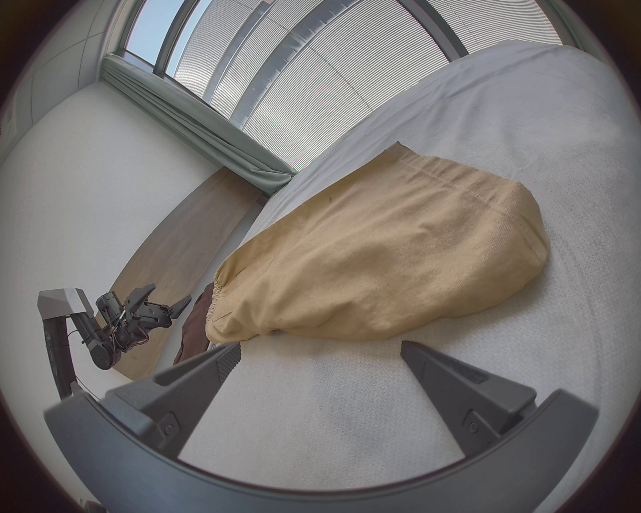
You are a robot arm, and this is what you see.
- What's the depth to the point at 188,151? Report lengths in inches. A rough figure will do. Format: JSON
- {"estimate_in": 40}
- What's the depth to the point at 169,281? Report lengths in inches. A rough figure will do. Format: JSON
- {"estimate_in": 29}
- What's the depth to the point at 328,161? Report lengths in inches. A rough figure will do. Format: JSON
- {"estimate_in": 23}
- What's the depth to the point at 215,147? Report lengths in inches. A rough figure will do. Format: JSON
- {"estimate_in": 40}
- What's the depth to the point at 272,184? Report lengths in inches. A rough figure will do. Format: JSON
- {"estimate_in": 46}
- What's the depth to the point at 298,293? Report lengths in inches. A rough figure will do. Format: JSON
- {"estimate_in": 5}
